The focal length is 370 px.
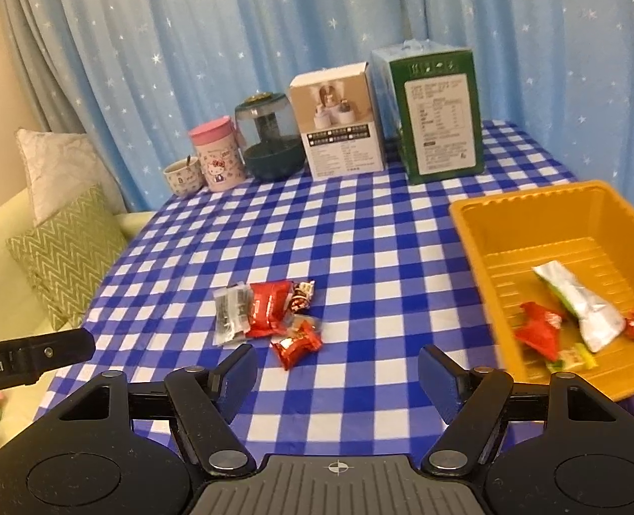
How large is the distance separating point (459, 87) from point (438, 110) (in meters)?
0.05

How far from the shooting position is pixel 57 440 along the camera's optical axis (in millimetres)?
53

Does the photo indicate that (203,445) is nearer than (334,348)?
Yes

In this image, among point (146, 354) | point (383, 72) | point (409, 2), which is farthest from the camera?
point (409, 2)

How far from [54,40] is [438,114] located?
4.723ft

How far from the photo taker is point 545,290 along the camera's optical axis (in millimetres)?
344

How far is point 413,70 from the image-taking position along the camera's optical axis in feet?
1.57

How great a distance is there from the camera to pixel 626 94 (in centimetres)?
59.0

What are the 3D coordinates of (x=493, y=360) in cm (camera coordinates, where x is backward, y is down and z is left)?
(-30.3, 9.3, -15.8)

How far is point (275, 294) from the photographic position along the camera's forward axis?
1.341 ft

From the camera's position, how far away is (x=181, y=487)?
0.05 metres

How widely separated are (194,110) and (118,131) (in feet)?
1.29

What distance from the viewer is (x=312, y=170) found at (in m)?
0.69

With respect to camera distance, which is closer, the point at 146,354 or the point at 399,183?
the point at 146,354

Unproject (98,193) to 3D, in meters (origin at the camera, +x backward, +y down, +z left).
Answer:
(-1.217, -0.239, 0.816)

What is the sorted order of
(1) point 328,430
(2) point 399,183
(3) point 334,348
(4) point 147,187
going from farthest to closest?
(4) point 147,187 → (2) point 399,183 → (3) point 334,348 → (1) point 328,430

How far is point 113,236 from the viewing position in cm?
124.9

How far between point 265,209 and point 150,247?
8.99 inches

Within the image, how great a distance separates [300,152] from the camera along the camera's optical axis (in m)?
0.73

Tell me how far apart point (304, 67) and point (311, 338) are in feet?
2.51

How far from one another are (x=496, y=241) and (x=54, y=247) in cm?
129.6

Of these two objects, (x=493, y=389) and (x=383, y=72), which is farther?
(x=383, y=72)

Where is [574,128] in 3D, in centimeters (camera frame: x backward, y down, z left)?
(-71.4, -31.7, -61.6)
